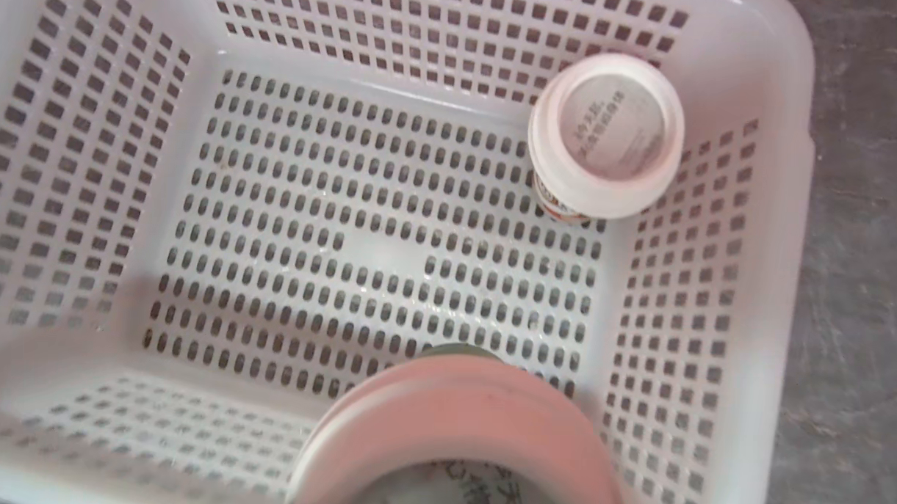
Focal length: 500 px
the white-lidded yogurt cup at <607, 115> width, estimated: 6.9 cm
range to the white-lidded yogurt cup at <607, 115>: 23.0 cm
